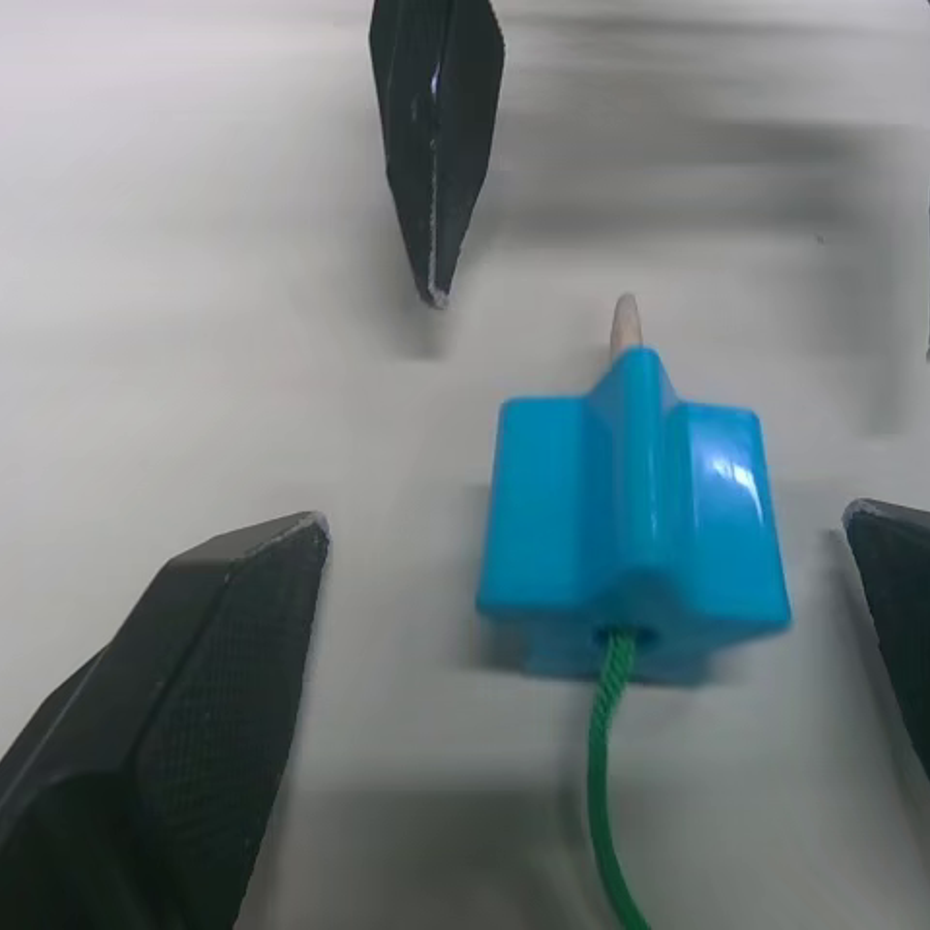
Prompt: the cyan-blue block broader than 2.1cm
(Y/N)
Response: Y

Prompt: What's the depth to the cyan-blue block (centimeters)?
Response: 7.7cm

